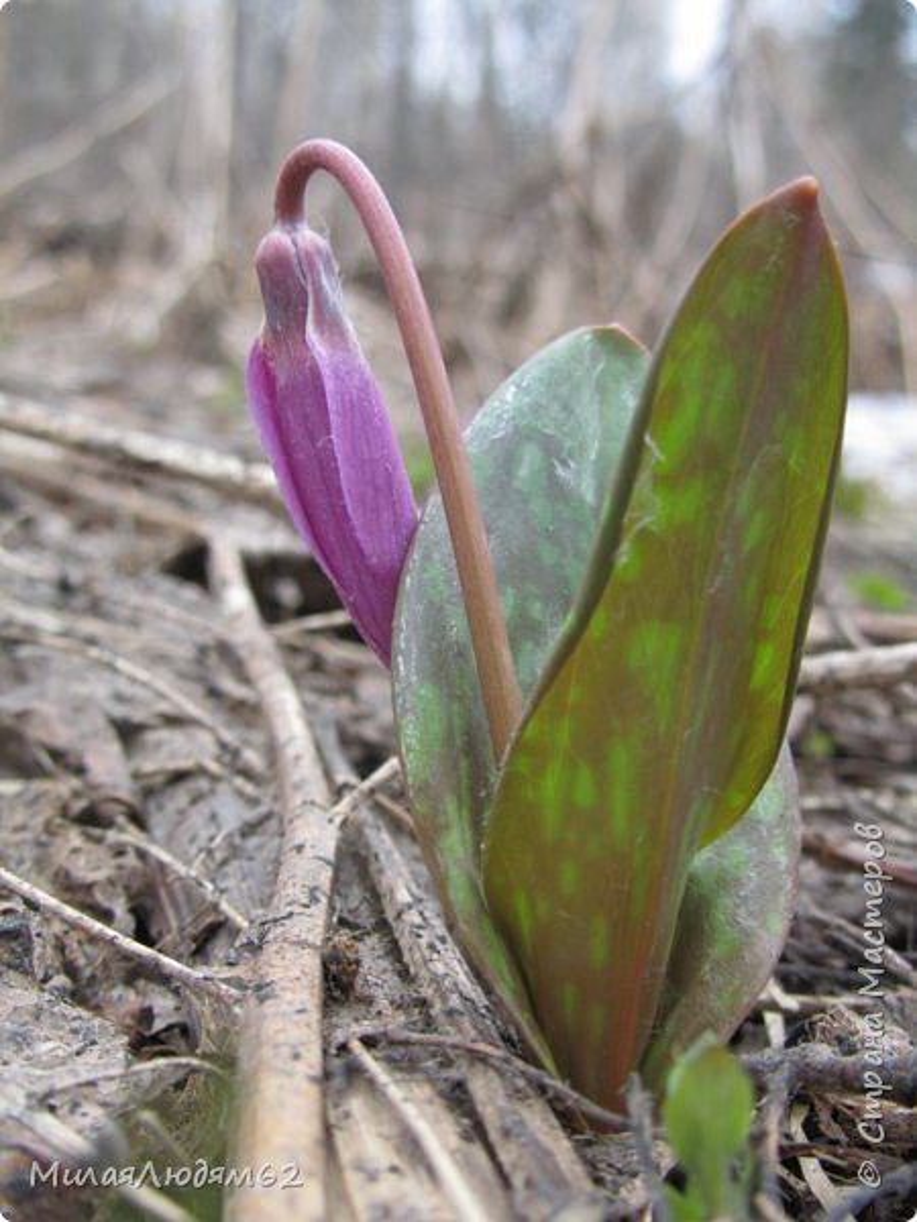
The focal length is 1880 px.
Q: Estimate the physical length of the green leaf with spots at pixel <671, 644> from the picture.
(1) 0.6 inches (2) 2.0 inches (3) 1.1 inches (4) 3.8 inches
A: (4) 3.8 inches
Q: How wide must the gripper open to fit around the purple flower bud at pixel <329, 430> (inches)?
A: 0.6 inches
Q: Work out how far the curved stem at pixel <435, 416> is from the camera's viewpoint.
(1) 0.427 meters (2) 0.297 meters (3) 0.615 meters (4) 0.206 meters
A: (4) 0.206 meters
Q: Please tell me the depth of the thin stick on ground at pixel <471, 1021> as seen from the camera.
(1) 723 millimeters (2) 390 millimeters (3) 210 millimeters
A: (3) 210 millimeters
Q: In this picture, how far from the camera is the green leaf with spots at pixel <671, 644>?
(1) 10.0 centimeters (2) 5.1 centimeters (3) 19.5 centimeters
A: (3) 19.5 centimeters
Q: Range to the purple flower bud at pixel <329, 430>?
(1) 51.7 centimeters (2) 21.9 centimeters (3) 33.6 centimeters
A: (2) 21.9 centimeters
